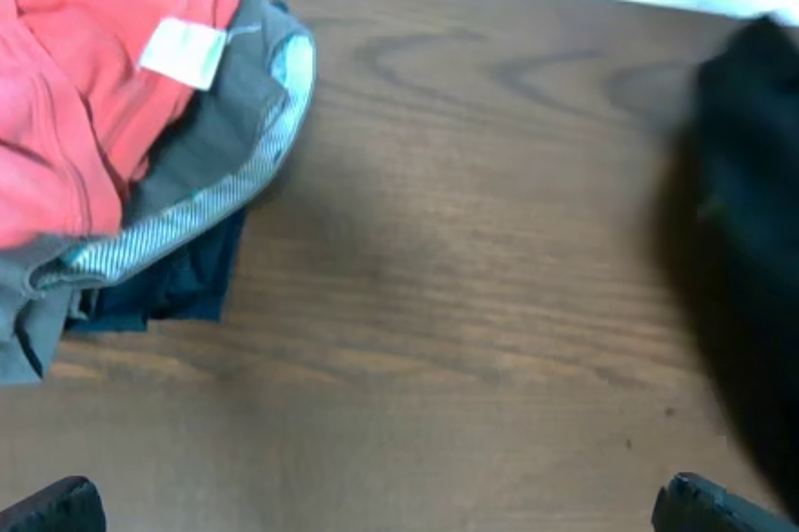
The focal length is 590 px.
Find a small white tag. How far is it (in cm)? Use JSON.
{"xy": [186, 44], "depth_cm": 28.6}
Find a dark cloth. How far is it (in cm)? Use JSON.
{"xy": [178, 289], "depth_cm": 31.2}
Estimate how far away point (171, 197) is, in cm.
28.4
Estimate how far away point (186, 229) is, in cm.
28.2
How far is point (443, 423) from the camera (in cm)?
35.5
